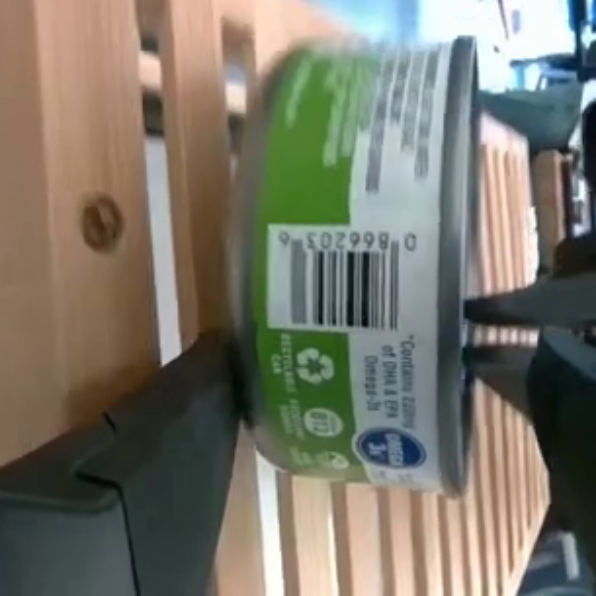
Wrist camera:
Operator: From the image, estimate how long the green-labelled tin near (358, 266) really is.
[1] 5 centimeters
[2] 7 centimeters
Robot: 2
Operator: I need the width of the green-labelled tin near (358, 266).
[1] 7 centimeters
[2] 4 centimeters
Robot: 2
